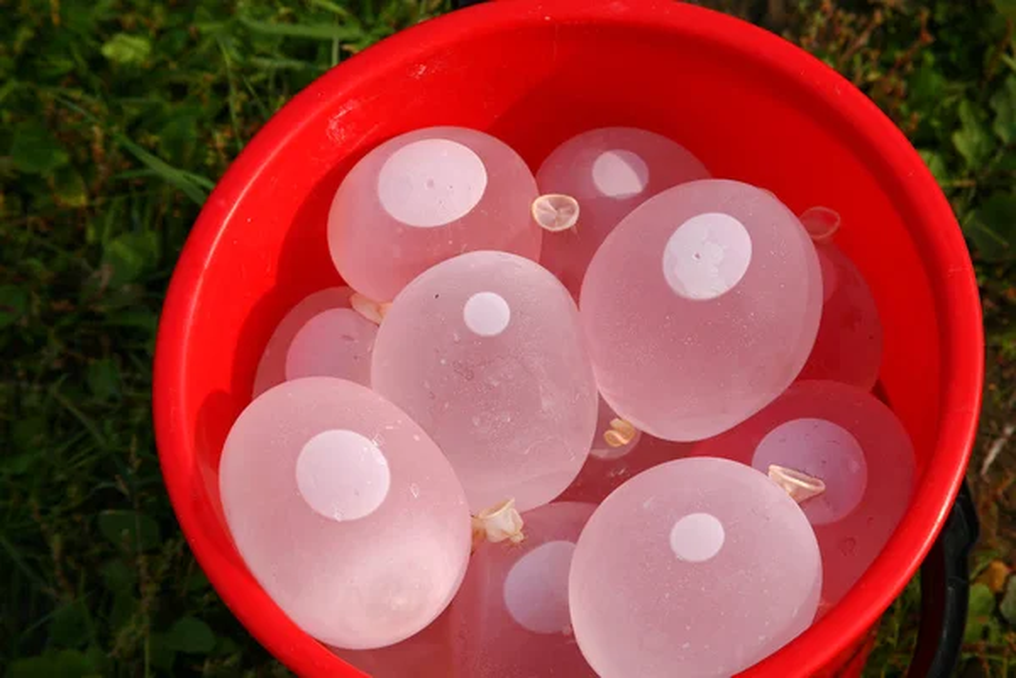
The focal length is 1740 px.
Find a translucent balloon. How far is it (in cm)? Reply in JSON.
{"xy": [344, 512], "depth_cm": 51.3}
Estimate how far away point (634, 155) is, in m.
0.610
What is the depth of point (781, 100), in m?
0.598
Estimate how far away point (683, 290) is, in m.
0.534
